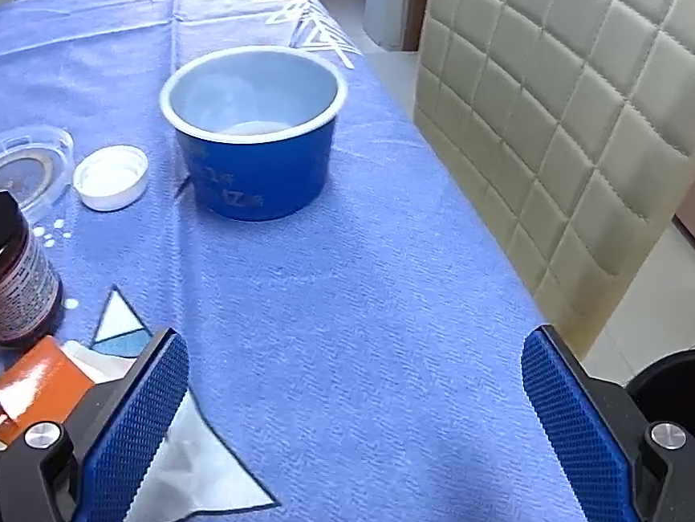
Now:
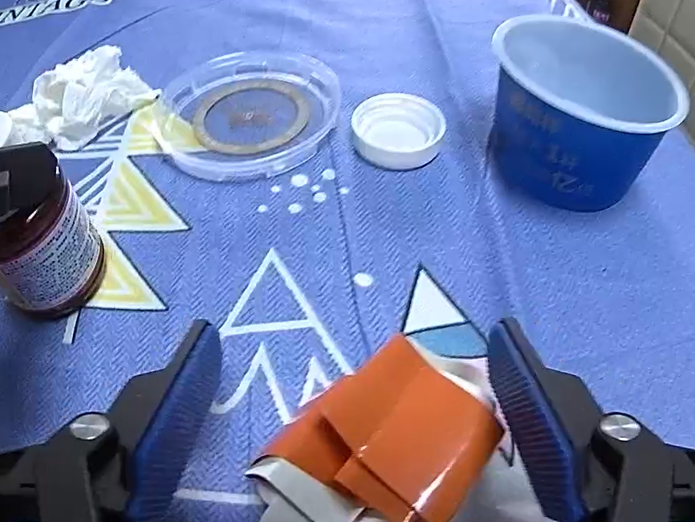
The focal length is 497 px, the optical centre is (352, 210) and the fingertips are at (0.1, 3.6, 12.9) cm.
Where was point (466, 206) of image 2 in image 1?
[157, 232]
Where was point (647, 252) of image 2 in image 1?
[330, 246]
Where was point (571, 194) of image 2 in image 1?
[244, 207]
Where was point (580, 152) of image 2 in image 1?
[233, 169]
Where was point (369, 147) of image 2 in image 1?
[84, 196]
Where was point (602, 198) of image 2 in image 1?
[280, 205]
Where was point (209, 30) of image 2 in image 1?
out of view
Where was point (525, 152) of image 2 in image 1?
[198, 177]
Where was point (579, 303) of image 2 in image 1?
[249, 302]
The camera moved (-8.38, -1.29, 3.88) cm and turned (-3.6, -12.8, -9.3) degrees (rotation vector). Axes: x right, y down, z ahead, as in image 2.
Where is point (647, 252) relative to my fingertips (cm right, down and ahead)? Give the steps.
Same point in image 1: (330, 246)
Lens distortion: too large to triangulate
Estimated depth ≈ 17.8 cm
Right of the camera ≈ 12.1 cm
Down from the camera ≈ 1.7 cm
From the fingertips = (right, down, depth) − fingertips = (12.1, 1.7, 17.8) − (0.1, 3.6, 12.9) = (12.0, -1.9, 4.9) cm
Between the fingers? no
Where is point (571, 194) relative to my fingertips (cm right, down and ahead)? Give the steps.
Same point in image 1: (244, 207)
Lens distortion: too large to triangulate
Estimated depth ≈ 18.5 cm
Right of the camera ≈ 8.7 cm
Down from the camera ≈ -0.6 cm
From the fingertips = (right, down, depth) − fingertips = (8.7, -0.6, 18.5) − (0.1, 3.6, 12.9) = (8.6, -4.2, 5.6) cm
Between the fingers? no
